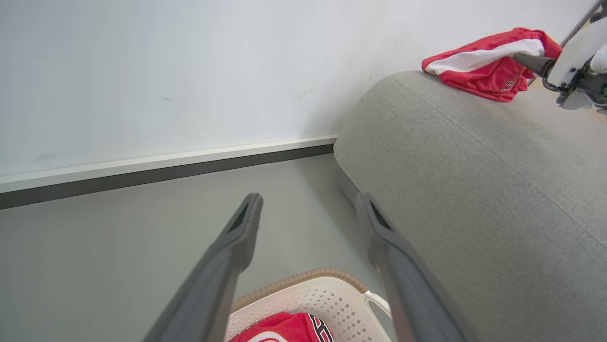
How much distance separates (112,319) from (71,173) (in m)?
0.26

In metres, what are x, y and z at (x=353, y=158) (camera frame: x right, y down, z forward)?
(0.113, -0.051, 0.520)

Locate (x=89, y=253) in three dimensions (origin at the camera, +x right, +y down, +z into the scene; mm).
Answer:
(-361, 122, 376)

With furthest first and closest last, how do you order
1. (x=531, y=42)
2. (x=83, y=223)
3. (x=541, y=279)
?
(x=83, y=223), (x=531, y=42), (x=541, y=279)

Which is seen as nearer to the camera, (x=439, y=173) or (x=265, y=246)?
(x=439, y=173)

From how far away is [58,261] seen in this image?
0.35 metres

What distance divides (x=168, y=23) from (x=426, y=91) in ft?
1.42

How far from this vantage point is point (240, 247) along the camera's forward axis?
80mm

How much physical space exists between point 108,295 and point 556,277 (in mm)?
628

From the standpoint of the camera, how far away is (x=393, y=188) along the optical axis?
17.49 inches

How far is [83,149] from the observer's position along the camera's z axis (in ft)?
1.28

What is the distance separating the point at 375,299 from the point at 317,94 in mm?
462

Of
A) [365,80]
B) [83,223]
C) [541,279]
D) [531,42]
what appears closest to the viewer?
[541,279]

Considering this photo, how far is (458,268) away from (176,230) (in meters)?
0.51

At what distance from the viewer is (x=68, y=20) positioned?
270mm

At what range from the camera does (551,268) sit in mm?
276

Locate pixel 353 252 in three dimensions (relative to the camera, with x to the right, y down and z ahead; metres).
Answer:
(0.116, 0.164, 0.533)

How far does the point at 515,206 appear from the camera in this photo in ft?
1.00

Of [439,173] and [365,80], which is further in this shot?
[365,80]

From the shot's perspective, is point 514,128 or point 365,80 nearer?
point 514,128

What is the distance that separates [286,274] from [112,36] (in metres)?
0.47

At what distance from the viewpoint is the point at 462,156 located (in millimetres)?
351

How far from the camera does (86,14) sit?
10.84 inches
